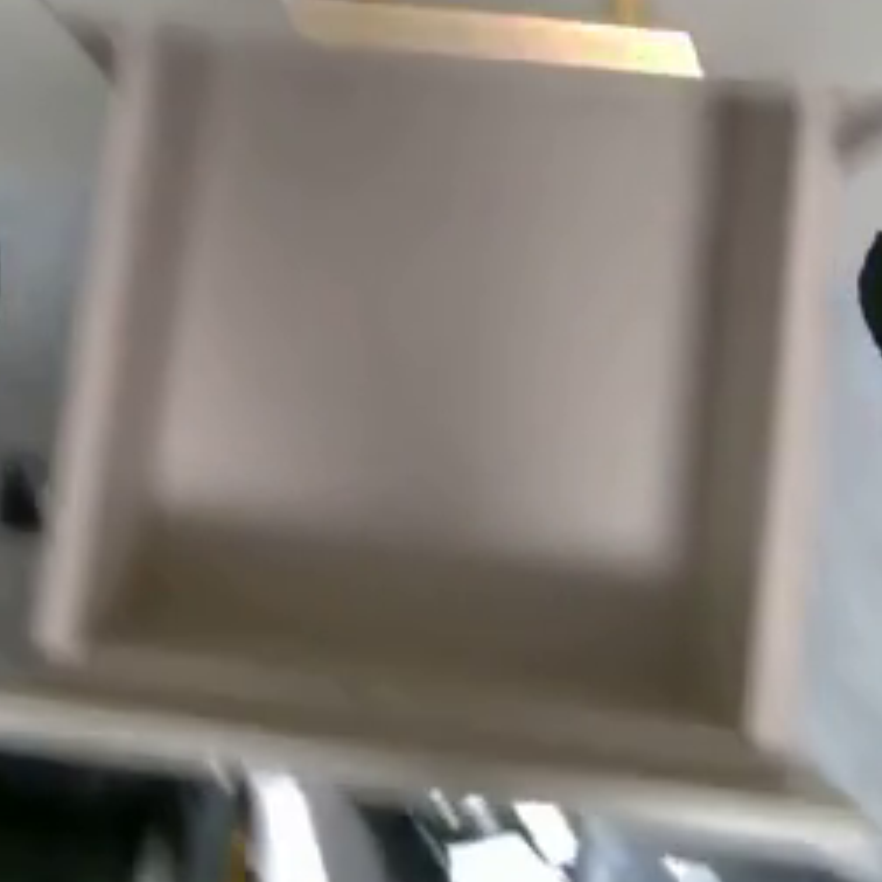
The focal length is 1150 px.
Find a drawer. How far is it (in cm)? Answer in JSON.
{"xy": [439, 456], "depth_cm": 66.2}
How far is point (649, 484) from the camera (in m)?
0.65
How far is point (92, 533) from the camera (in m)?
0.56
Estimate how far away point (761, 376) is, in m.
0.55
